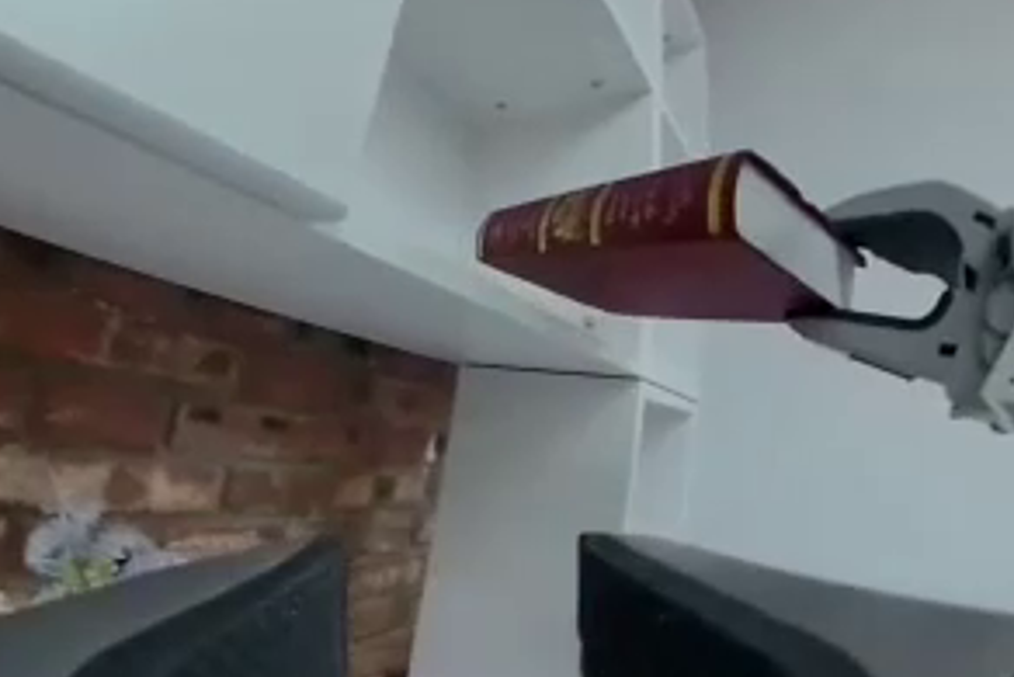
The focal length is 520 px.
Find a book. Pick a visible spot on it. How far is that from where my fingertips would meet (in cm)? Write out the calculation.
Where the fingertips would meet: at (500, 522), depth ~ 11.0 cm
Book: at (717, 234), depth ~ 22.0 cm
Forward = object depth - fingertip depth = 22.0 - 11.0 = 11.0 cm
Right of the fingertips ~ 10.4 cm
Down from the fingertips ~ -7.5 cm
Straight-line distance = sqrt(forward**2 + right**2 + down**2) = sqrt(11.0**2 + 10.4**2 + (-7.5)**2) = 16.9 cm
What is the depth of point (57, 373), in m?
0.347
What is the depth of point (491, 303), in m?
0.278
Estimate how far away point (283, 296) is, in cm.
35.9
